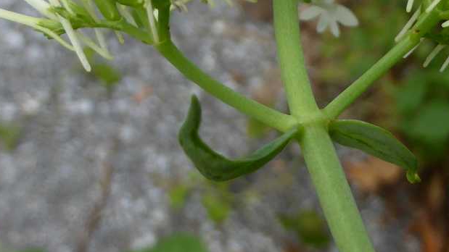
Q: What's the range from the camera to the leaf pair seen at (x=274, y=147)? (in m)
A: 0.115 meters
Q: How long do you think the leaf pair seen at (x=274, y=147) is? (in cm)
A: 1.9 centimeters
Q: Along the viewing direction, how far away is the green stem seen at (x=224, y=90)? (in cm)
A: 11.8 centimeters
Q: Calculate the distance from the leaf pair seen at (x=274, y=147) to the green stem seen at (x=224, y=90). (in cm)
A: 0.7 centimeters
